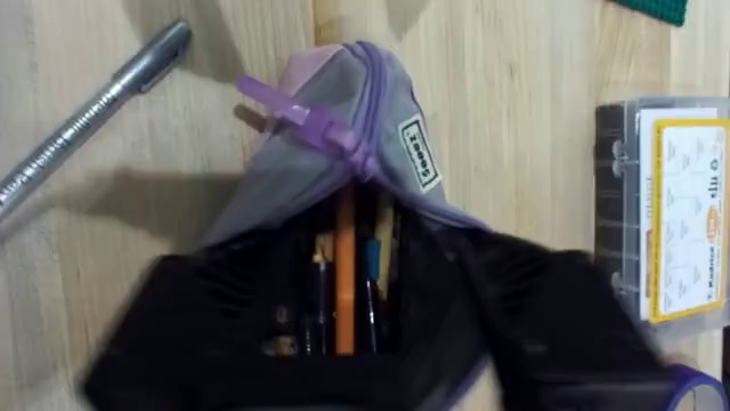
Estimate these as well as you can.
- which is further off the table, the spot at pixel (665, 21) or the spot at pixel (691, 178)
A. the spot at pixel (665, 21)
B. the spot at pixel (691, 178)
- B
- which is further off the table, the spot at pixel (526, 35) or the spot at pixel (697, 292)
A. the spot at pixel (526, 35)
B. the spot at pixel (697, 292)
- B
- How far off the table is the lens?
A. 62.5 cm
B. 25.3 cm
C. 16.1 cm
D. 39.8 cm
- B
